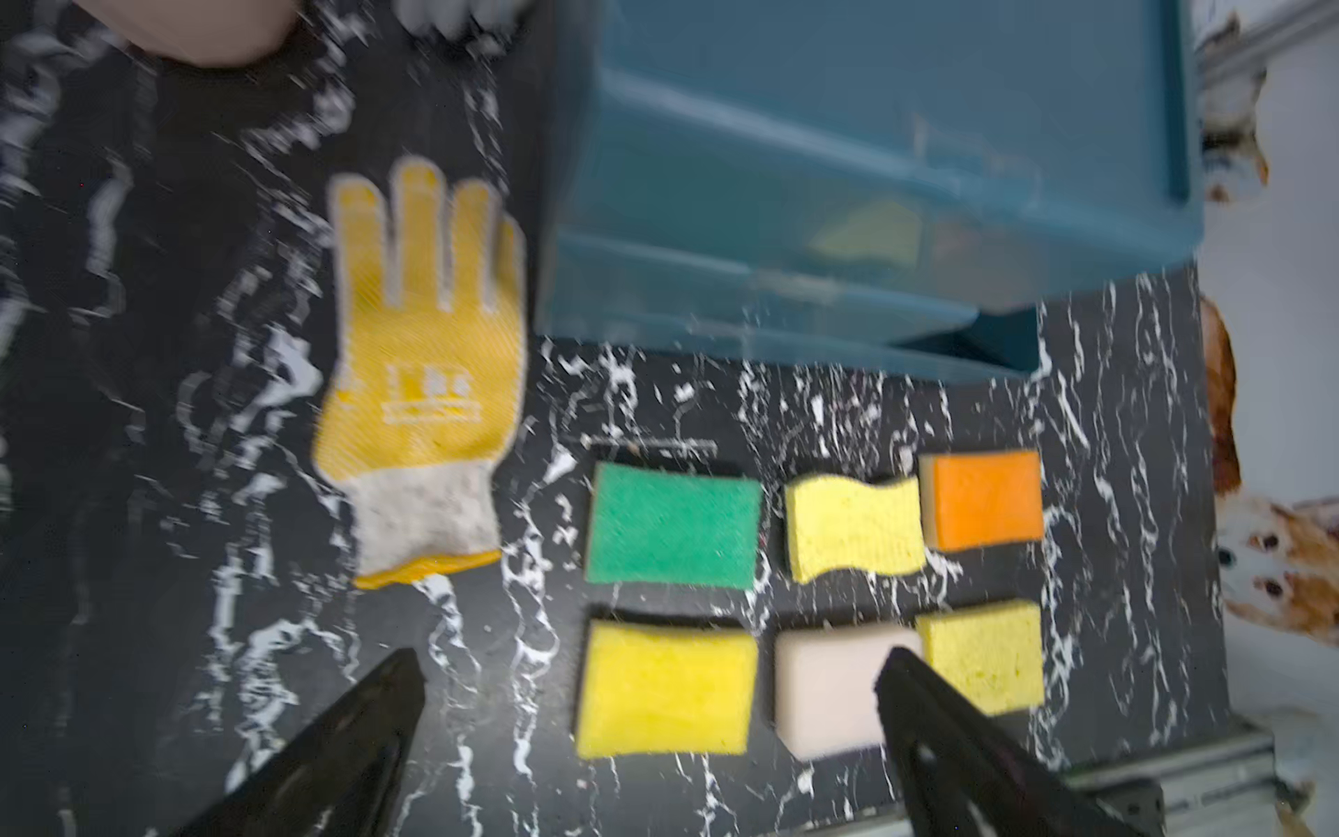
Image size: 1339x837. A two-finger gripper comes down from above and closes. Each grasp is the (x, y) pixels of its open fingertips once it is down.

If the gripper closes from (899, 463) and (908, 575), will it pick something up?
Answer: No

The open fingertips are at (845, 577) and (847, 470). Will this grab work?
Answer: Yes

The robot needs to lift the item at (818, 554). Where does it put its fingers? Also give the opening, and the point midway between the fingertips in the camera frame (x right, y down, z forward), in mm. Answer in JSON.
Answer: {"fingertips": [[842, 465], [847, 582]], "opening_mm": 84, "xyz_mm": [147, 82, 360]}

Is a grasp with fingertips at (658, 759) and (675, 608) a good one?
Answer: Yes

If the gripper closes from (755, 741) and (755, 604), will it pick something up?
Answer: No

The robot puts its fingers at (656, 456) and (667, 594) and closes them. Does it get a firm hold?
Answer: Yes

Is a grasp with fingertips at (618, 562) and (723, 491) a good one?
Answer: No

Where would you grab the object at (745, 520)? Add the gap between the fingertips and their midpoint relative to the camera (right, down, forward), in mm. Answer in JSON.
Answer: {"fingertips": [[666, 595], [678, 458]], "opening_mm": 87, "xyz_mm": [12, 75, 320]}

